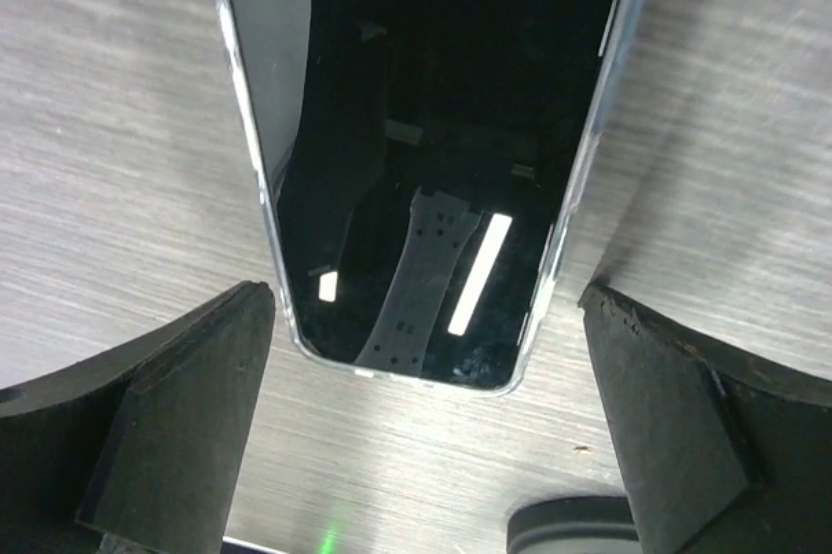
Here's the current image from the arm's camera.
How far off is the phone from the hand's fingertips?
6.9 centimeters
